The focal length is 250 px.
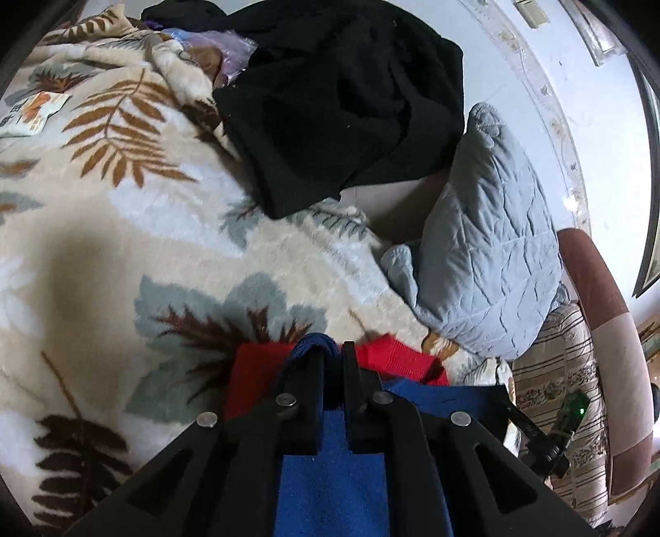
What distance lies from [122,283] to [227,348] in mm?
82

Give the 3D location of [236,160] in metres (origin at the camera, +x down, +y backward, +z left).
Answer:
(-0.134, -0.238, 0.100)

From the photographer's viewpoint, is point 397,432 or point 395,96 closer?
point 397,432

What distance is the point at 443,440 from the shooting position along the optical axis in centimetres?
6.2

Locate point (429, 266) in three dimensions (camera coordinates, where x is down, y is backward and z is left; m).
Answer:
(-0.023, -0.320, -0.135)

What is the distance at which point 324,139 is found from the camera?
245mm

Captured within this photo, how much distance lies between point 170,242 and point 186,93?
168mm

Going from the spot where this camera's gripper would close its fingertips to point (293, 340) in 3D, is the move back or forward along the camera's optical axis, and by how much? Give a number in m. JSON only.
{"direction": "forward", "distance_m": 0.061}

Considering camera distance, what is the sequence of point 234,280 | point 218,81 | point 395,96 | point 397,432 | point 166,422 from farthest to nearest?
point 395,96, point 218,81, point 234,280, point 166,422, point 397,432

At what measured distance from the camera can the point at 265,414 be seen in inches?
2.70

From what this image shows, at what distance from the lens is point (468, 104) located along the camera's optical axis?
1.467 ft

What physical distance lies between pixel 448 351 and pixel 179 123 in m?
0.481

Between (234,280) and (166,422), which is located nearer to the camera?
(166,422)

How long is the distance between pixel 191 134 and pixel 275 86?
0.108 meters

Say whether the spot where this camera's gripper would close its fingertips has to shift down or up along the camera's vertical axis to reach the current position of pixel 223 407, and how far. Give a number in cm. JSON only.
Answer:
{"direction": "down", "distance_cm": 3.9}

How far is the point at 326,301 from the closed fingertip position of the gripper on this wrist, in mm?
108

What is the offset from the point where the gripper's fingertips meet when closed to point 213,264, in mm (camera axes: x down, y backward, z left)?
(-50, -44, 85)

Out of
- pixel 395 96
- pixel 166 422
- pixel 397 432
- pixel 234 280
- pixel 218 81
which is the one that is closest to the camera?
pixel 397 432

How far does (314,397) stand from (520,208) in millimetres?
411

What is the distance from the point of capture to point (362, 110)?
0.794ft

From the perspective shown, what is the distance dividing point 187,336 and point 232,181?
6.36 inches

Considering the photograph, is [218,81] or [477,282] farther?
[477,282]

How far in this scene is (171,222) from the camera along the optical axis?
16.3 cm

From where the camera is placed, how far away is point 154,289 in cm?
13.5

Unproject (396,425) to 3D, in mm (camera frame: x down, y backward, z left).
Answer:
(41, -63, -20)

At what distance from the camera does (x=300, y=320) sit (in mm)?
205

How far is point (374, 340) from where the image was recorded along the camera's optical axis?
0.261 meters
